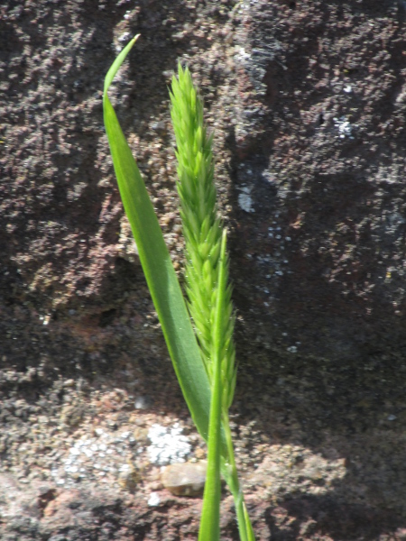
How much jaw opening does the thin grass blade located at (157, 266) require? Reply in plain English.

The thin grass blade located at (157, 266) has a width of 0.6 centimetres.

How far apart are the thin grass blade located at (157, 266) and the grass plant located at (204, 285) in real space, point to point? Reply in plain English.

Going straight from the thin grass blade located at (157, 266) to the grass plant located at (204, 285) covers 1.0 centimetres.

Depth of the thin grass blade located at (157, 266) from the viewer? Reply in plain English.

The thin grass blade located at (157, 266) is at a depth of 15.1 centimetres.

